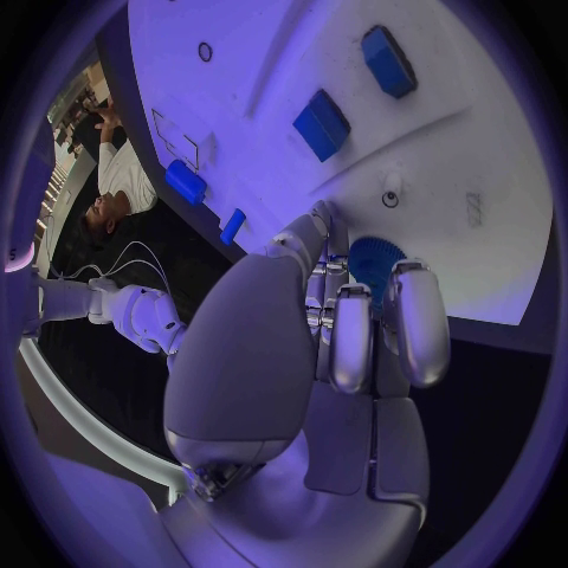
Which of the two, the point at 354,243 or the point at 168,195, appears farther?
the point at 168,195

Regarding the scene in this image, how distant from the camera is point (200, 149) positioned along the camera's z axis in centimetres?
12.1

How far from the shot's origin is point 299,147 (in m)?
0.089

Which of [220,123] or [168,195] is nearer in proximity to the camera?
[220,123]

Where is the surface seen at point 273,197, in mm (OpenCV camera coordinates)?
(-13, -73, 158)

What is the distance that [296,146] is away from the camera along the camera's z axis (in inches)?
3.54

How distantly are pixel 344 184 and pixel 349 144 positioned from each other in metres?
0.033

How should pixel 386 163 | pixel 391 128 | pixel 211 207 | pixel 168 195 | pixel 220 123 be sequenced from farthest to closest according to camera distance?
pixel 168 195 > pixel 211 207 > pixel 220 123 > pixel 386 163 > pixel 391 128

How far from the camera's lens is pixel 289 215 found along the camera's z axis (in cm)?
17.0

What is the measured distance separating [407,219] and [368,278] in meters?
0.056

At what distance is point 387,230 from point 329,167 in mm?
60

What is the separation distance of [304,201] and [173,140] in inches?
6.13

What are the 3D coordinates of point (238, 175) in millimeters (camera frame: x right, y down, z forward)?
(-53, -97, 159)

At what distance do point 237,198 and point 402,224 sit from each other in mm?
175

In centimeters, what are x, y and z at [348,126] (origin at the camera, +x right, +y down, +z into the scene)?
(3.1, -6.2, 6.1)

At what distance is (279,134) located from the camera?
8.8cm

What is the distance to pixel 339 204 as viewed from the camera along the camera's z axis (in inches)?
4.69

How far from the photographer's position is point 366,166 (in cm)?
8.1

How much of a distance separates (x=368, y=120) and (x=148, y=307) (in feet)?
1.277

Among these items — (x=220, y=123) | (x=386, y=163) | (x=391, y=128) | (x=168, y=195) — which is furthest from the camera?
(x=168, y=195)

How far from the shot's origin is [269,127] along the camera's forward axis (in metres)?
0.087

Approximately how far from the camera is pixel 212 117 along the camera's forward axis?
10.3cm

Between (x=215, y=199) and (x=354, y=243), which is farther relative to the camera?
(x=215, y=199)
